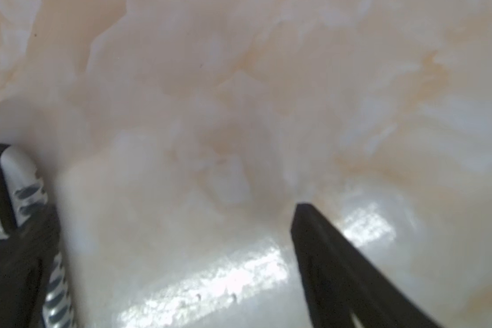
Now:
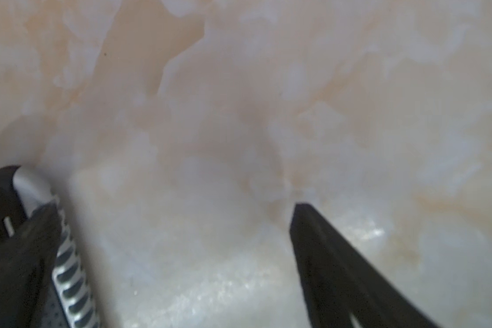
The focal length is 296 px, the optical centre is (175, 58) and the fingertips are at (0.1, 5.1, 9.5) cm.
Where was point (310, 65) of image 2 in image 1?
[227, 35]
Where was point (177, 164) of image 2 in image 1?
[108, 138]
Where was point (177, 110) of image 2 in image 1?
[105, 86]
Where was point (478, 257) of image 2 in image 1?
[399, 216]
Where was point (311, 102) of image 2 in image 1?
[231, 71]
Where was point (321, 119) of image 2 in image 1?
[241, 88]
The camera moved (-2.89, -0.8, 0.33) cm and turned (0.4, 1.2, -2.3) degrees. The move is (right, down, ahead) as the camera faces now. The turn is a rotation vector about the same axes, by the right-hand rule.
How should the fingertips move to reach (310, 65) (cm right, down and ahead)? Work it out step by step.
In image 1: (227, 35)
Lens distortion: small
With the camera's turn undone = (227, 35) rotated by (-0.4, -1.2, 2.3) degrees = (221, 39)
Shift in x = 221 - 310 = -89 px
Pixels from centre = 221 - 175 = 46 px
Depth = (focal length * move right - pixels from centre * move ahead) / shift = (296 * (-2.89) - 46 * 0.33) / (-89) = (-855.44 - 15.18) / (-89) = -870.62 / (-89) = 9.8 cm
Right of the camera = (x - centre x) * depth / focal length = (310 - 175) * 9.8 / 296 = 4.5 cm
Down from the camera = (y - centre y) * depth / focal length = (65 - 58) * 9.8 / 296 = 0.2 cm
From the fingertips = (right, down, depth) - fingertips = (4.5, 0.2, 9.8) - (0.1, 5.1, 9.5) = (4.4, -4.9, 0.3) cm
If I closed now, would that point be between the fingertips? no
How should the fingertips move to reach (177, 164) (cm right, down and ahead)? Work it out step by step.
In image 1: (108, 138)
Lens distortion: small
With the camera's turn undone = (108, 138) rotated by (-0.4, -1.2, 2.3) degrees = (98, 138)
Shift in x = 98 - 177 = -79 px
Pixels from centre = 98 - 175 = -77 px
Depth = (focal length * move right - pixels from centre * move ahead) / shift = (296 * (-2.89) - (-77) * 0.33) / (-79) = (-855.44 - (-25.41)) / (-79) = -830.03 / (-79) = 10.5 cm
Right of the camera ~ 0.1 cm
Down from the camera ~ 3.5 cm
From the fingertips = (right, down, depth) - fingertips = (0.1, 3.5, 10.5) - (0.1, 5.1, 9.5) = (0.0, -1.6, 1.0) cm
If I closed now, would that point be between the fingertips? no
